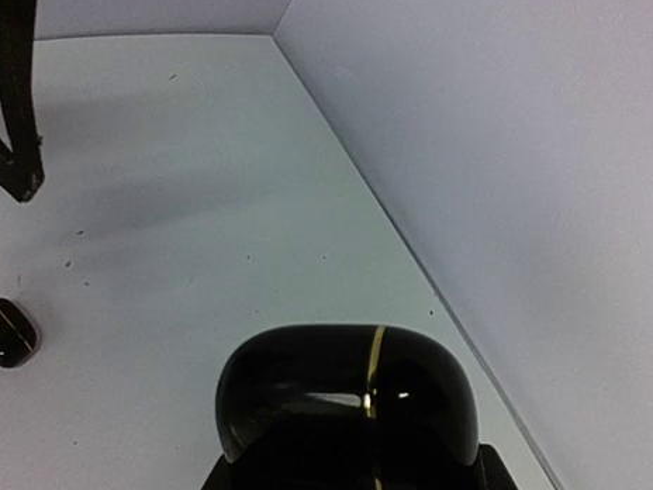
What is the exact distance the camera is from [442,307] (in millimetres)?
573

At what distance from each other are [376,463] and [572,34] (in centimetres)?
46.4

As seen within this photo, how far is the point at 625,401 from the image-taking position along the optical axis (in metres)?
0.44

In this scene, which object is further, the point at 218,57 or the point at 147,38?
the point at 218,57

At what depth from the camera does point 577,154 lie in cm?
42.4

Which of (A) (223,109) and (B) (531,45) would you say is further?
(A) (223,109)

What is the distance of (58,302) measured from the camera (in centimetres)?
36.9

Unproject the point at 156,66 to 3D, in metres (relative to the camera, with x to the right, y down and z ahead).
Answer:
(-0.220, -0.225, 0.568)

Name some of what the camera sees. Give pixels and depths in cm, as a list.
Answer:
- glossy black case [344, 414]: 6.6 cm

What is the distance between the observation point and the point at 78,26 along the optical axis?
518 millimetres

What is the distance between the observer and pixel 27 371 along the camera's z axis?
0.33m

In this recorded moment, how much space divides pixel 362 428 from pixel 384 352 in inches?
0.46

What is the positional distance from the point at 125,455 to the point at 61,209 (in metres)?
0.23

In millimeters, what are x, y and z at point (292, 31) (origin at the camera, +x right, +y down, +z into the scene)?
(-57, -329, 700)

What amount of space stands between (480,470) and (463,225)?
0.50 meters

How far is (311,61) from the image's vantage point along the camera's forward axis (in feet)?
2.24

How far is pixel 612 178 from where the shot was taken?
402 mm
